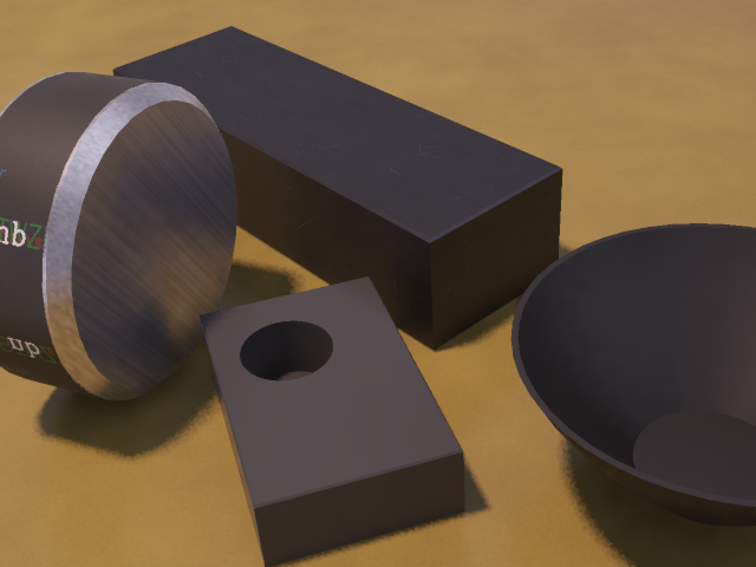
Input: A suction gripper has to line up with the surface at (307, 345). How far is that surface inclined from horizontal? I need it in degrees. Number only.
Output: 90
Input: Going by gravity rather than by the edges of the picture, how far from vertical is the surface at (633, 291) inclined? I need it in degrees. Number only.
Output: 36
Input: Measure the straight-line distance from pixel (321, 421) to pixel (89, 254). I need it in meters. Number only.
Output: 0.068
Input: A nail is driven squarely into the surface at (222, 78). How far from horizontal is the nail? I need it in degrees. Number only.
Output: 90
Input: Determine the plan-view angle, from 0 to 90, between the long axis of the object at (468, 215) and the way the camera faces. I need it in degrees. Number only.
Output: 39
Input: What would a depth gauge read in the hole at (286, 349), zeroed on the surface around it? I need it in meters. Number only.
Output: 0.018
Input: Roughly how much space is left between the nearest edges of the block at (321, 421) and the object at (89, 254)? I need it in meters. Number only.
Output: 0.006
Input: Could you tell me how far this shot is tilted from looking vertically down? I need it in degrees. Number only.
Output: 54
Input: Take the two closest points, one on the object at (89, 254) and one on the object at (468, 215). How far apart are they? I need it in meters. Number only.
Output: 0.018
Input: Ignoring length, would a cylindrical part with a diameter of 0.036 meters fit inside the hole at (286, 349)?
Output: No.
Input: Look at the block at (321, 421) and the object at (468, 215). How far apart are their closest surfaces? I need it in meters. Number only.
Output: 0.006
